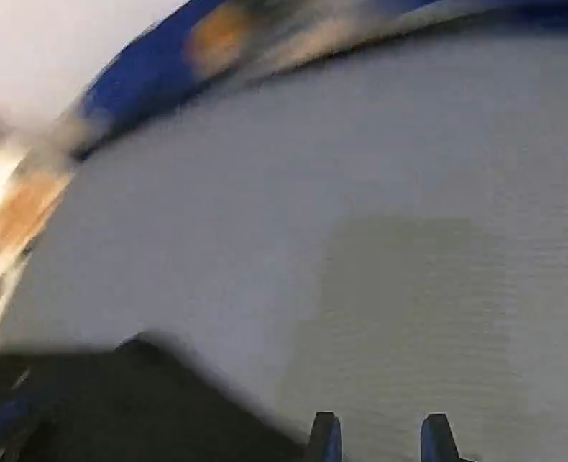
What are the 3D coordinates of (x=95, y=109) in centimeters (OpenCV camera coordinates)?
(-28.2, -18.7, 60.1)

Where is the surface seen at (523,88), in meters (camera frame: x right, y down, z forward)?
(0.147, -0.099, 0.248)

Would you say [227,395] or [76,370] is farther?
[76,370]

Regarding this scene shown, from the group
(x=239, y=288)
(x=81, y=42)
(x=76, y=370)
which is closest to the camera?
(x=239, y=288)

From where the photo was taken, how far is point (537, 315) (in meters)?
0.168

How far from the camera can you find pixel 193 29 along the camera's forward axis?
426mm

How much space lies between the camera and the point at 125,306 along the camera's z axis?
372mm

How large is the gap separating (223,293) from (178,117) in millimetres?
325

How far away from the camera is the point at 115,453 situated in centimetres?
26.6

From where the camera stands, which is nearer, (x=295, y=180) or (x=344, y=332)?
(x=344, y=332)

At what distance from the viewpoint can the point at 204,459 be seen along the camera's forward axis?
0.735ft

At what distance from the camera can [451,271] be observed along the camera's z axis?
206 millimetres

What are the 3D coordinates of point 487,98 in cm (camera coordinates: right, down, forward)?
(12.7, -9.1, 26.0)

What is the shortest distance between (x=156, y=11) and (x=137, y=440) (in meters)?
0.511

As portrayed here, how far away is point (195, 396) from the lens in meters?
0.252

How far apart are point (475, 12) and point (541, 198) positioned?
0.164 meters

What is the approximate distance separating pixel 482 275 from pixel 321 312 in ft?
0.294

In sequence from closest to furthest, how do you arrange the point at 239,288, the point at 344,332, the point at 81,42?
the point at 344,332, the point at 239,288, the point at 81,42

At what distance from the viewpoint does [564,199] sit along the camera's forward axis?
190 millimetres

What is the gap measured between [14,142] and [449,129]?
1.205 meters

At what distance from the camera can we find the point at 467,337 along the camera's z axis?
0.598 feet

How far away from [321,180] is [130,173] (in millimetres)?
326
